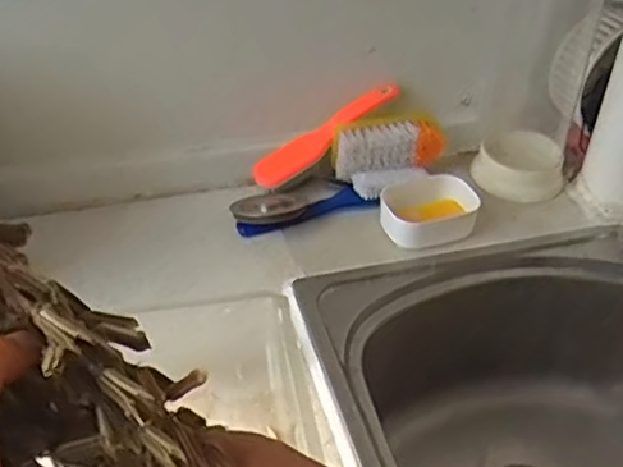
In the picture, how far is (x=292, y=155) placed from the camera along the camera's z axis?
2.694 feet

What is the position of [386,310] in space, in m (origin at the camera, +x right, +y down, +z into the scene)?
(0.076, 0.077, 0.730)

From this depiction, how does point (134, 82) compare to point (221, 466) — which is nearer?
point (221, 466)

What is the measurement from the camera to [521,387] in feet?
2.68

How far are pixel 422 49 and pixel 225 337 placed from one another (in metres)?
0.43

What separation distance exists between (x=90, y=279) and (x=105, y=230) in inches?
3.16

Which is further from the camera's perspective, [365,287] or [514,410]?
[514,410]

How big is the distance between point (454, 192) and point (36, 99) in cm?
44.5

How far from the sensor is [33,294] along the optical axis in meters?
0.32

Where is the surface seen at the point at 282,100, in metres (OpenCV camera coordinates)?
(-0.032, -0.147, 0.811)

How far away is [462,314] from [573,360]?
0.490 feet

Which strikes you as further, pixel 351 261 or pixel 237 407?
pixel 351 261

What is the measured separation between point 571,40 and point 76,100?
533 millimetres

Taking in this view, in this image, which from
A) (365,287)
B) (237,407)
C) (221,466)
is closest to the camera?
(221,466)

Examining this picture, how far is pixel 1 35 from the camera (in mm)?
708

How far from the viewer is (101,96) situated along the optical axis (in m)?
0.77

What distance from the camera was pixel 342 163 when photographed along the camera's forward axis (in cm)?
81.7

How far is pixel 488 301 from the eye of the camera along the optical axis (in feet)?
2.56

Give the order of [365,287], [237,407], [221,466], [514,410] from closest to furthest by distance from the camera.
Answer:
[221,466], [237,407], [365,287], [514,410]

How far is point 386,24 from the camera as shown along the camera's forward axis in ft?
2.73

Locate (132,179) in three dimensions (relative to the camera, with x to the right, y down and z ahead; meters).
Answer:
(-0.196, -0.059, 0.820)

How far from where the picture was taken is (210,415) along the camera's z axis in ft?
2.02

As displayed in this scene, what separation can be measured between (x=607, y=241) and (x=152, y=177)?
0.51m
